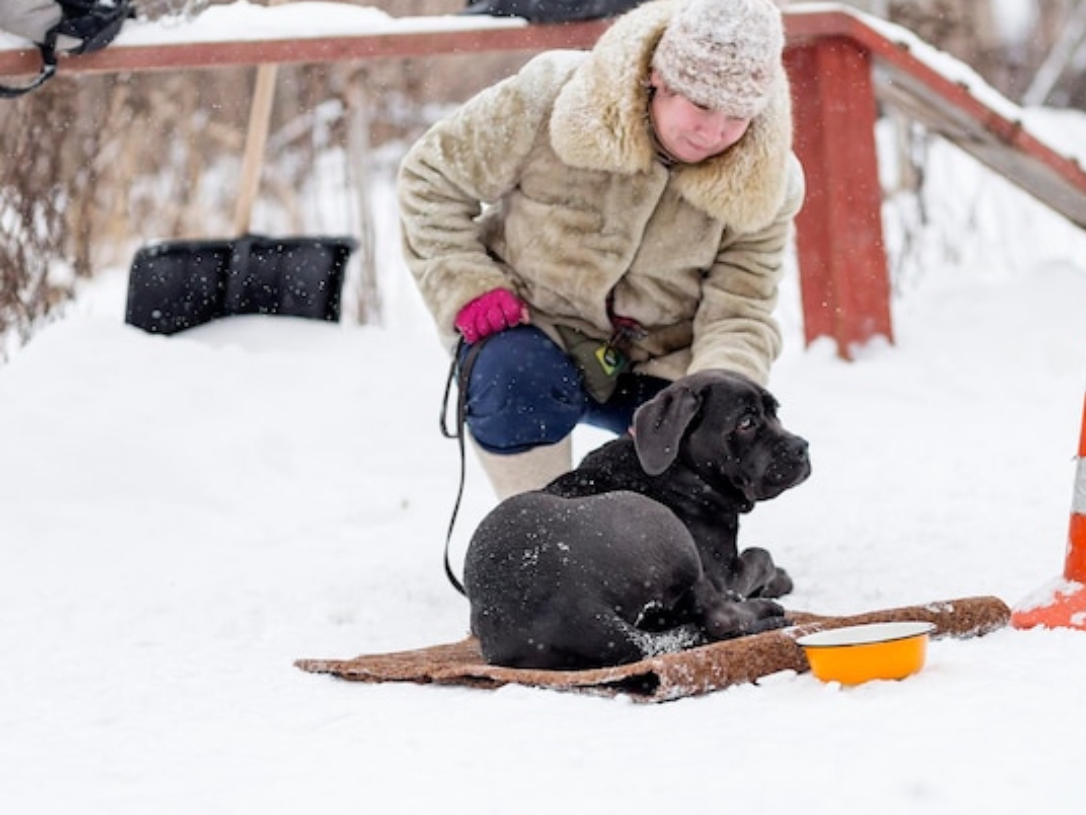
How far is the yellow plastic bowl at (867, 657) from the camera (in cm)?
560.9
